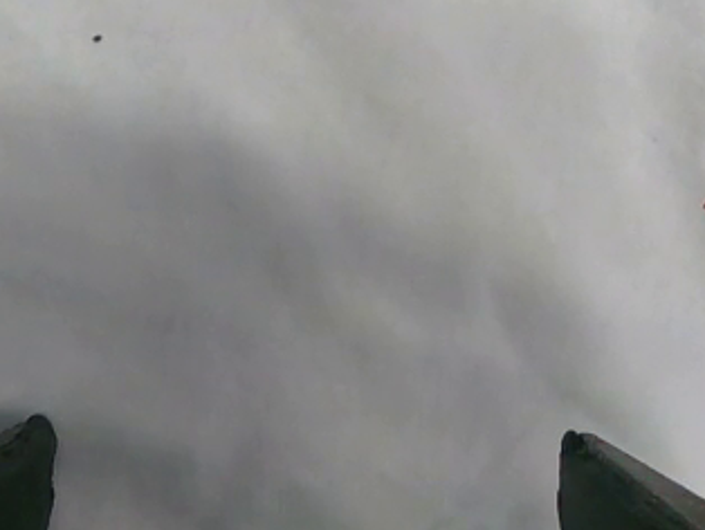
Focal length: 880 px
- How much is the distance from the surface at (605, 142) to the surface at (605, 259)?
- Approximately 23 millimetres.
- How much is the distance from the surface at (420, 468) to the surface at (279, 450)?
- Approximately 30 millimetres.
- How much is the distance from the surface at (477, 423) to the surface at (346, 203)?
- Approximately 53 millimetres.
